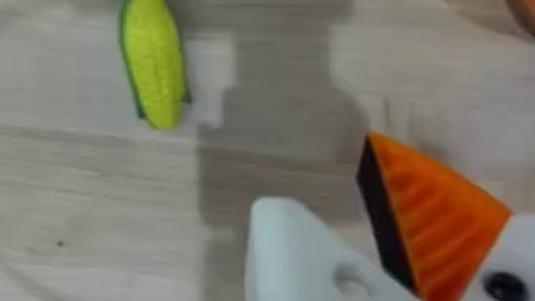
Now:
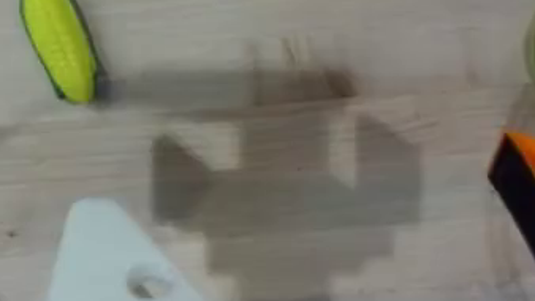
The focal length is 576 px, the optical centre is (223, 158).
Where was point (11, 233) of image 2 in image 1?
[61, 242]
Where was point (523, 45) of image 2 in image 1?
out of view
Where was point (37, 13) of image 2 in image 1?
[138, 29]
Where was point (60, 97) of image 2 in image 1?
[141, 117]
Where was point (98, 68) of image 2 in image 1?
[186, 96]
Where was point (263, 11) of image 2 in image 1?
[369, 66]
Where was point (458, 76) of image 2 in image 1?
out of view
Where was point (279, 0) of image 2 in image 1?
[388, 57]
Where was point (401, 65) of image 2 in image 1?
[498, 153]
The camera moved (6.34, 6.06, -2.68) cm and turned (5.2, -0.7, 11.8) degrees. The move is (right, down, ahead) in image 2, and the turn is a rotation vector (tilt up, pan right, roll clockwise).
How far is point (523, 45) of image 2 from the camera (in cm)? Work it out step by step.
In image 1: out of view, so can't triangulate
Depth ~ 42.8 cm
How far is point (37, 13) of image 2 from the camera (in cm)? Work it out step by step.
In image 1: (138, 29)
Lens distortion: small
Corrected for the turn = (138, 29) rotated by (-5.2, 0.7, -11.8) degrees = (127, 102)
Disparity in x = 127 - 37 = 90 px
Pixels from centre = 127 - 223 = -96 px
Depth = (focal length * move right - pixels from centre * move ahead) / disparity = (576 * 6.34 - (-96) * (-2.68)) / 90 = (3651.84 - 257.28) / 90 = 3394.56 / 90 = 37.7 cm
